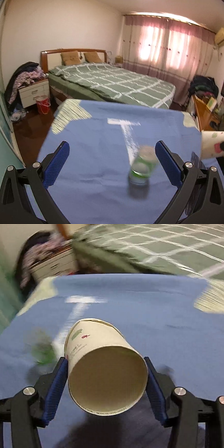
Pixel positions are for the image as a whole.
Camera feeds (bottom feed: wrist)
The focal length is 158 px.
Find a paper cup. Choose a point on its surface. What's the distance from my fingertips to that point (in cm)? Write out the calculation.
Where the fingertips would meet: at (105, 365), depth ≈ 12.9 cm
Paper cup: at (105, 369), depth ≈ 9.9 cm
Forward = object depth − fingertip depth = 9.9 − 12.9 = -3.0 cm
Right of the fingertips ≈ 0.0 cm
Down from the fingertips ≈ -0.5 cm
Total distance = √(forward² + right² + down²) = √((-3.0)² + 0.0² + (-0.5)²) = 3.0 cm
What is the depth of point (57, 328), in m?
0.382
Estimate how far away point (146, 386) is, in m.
0.098
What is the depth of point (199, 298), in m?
0.309
